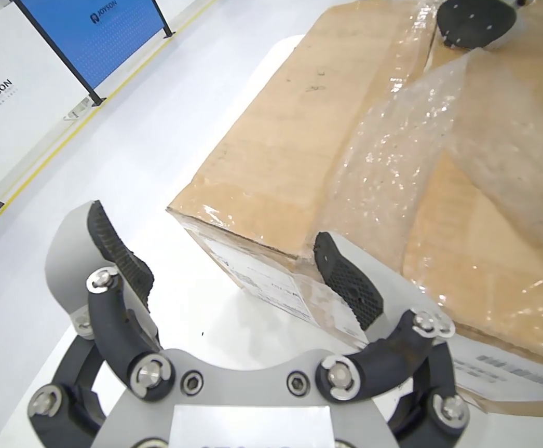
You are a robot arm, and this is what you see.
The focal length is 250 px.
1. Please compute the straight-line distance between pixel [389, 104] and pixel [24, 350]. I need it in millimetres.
~1650 millimetres
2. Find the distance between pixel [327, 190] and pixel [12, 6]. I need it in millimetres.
~3091 millimetres
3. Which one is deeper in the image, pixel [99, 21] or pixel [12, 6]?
Pixel [99, 21]
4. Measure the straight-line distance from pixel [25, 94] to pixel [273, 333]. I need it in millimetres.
~2929 millimetres
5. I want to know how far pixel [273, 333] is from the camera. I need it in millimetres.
~256 millimetres
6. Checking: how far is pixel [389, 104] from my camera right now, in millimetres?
~154 millimetres
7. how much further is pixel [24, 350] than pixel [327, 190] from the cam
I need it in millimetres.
~888 millimetres
